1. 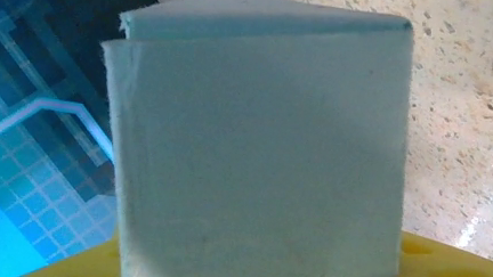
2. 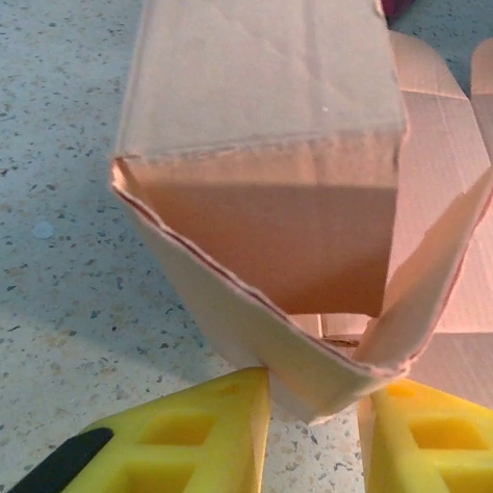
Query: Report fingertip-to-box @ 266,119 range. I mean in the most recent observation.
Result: 2.5 inches.
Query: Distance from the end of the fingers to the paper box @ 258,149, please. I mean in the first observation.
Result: 1.7 inches.
